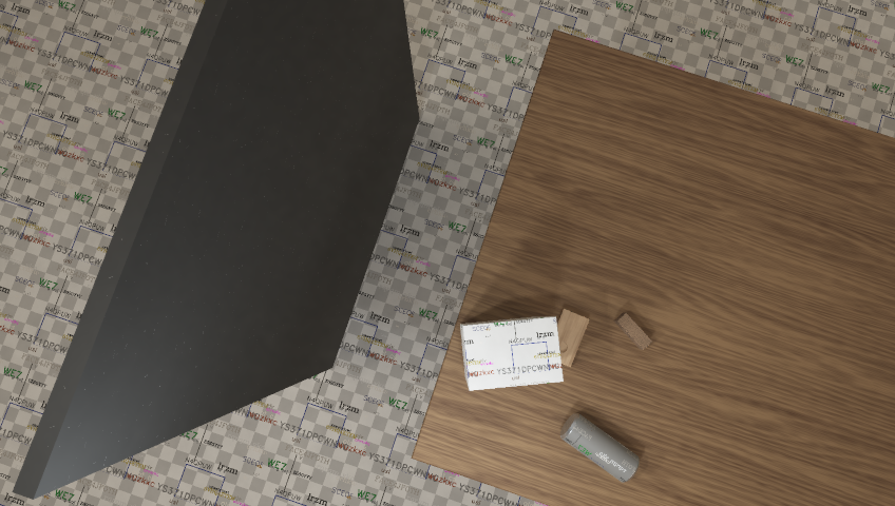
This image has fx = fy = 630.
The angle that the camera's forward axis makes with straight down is 6°.
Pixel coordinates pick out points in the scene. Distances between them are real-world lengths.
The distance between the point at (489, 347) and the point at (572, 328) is 26.2 cm.
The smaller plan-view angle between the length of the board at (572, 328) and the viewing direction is 22°.
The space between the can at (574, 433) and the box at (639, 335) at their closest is 15.8 cm.
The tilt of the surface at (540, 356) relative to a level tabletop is 0°.
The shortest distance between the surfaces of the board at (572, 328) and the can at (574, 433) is 7.9 cm.
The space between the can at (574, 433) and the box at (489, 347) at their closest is 9.2 cm.
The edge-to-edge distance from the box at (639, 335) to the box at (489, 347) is 14.0 cm.
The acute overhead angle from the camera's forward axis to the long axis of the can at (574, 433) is 55°.
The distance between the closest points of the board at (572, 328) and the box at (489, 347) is 0.6 cm.
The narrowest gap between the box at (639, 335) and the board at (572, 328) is 4.6 cm.
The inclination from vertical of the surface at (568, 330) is 90°.
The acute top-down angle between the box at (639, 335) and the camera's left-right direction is 48°.
